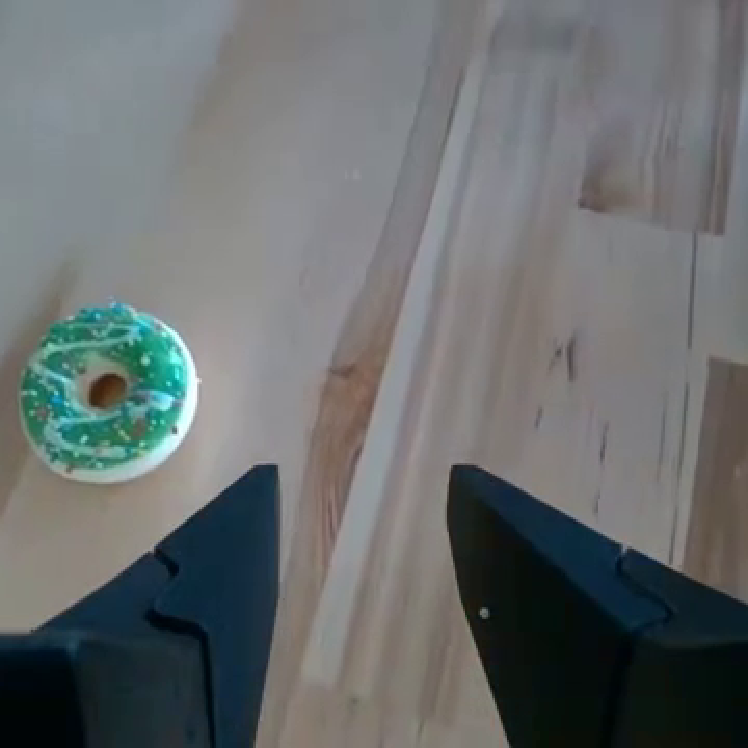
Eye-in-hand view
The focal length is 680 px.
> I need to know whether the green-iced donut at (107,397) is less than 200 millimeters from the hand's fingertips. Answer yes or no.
Yes.
